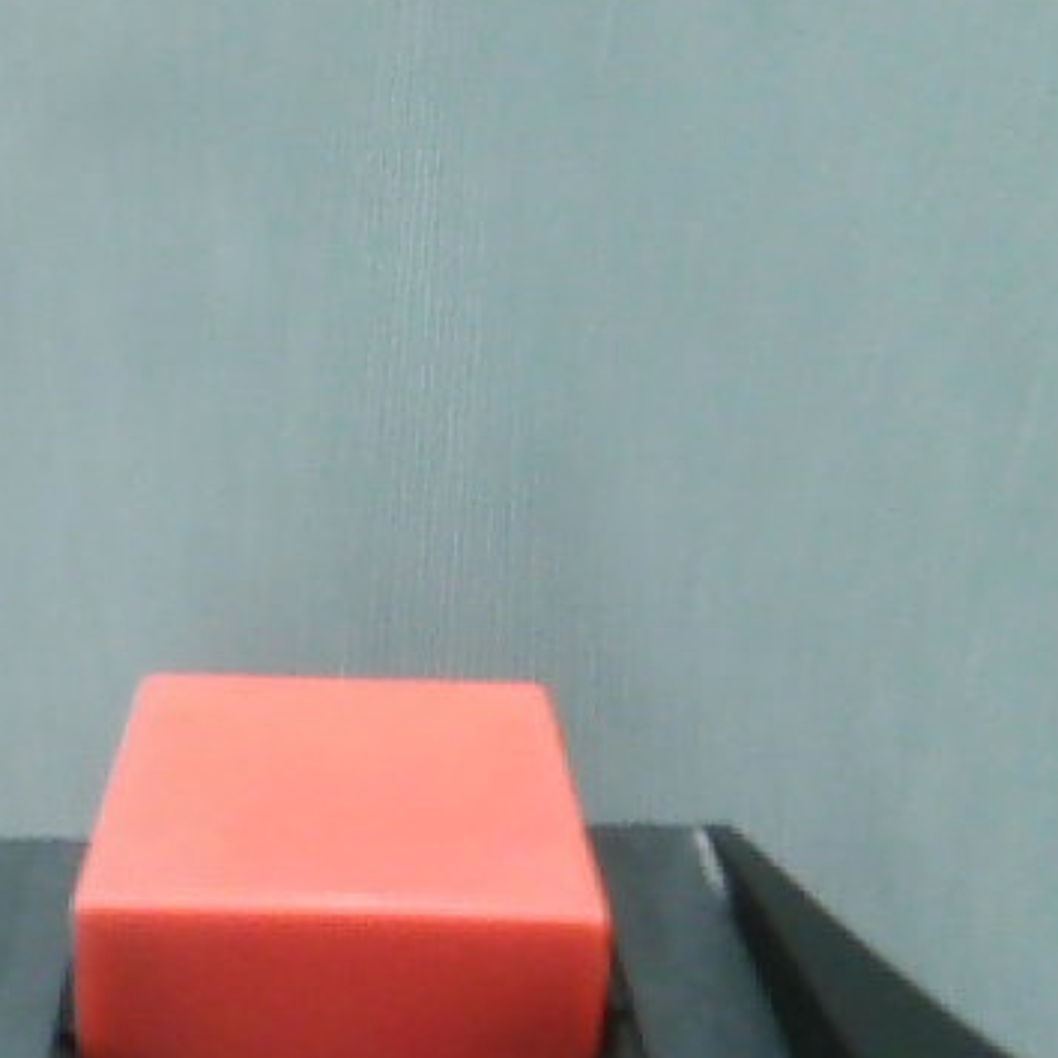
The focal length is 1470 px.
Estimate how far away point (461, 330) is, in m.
0.365
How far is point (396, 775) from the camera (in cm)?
10.2
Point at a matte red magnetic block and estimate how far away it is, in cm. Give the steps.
Position in the image: (342, 930)
Opposite edges: (79, 986), (605, 986)
Size in the image = 605 - 79 = 526 px
Actual size ≈ 3.2 cm
Depth = focal length * actual size / size in the image = 1470 * 3.2 / 526 = 8.9 cm
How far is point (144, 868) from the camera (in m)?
0.091
